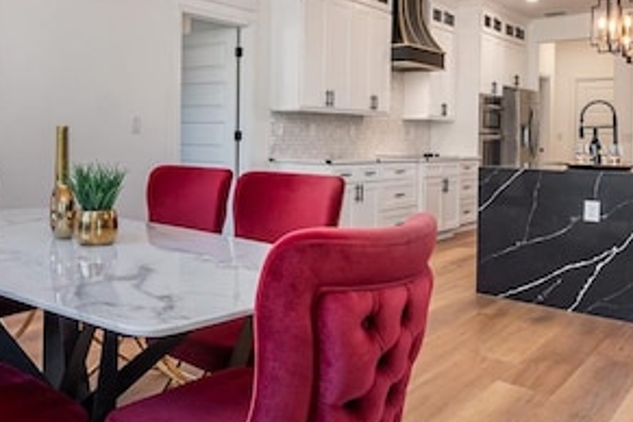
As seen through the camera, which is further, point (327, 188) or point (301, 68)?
point (301, 68)

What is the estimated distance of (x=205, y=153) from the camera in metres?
5.38

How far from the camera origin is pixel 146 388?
266 cm

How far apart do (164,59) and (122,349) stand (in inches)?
83.8

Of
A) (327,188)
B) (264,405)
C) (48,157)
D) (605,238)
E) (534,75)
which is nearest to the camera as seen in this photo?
(264,405)

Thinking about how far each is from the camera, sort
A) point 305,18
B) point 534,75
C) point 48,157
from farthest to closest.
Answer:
point 534,75 > point 305,18 > point 48,157

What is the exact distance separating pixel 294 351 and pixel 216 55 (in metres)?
4.58

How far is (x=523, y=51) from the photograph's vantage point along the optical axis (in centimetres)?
865

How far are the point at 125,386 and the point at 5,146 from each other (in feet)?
7.71

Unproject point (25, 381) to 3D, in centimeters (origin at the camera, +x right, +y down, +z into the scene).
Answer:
(-74, 43, 154)

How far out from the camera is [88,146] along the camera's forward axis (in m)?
3.83

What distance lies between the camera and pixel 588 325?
13.4ft

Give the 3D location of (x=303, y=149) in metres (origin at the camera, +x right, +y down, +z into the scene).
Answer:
(-0.15, -0.59, 5.83)

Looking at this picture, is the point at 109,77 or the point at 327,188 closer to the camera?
the point at 327,188

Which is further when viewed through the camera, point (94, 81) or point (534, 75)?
point (534, 75)

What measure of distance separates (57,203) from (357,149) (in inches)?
193

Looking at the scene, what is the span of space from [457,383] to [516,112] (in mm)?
5738

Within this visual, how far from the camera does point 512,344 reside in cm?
361

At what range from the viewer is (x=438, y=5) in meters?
7.20

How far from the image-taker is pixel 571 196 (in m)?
4.28

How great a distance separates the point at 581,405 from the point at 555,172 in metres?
1.82

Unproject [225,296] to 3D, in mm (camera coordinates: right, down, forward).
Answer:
(-203, 180, 1353)

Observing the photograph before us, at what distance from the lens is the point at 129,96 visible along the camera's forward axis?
4.07 metres
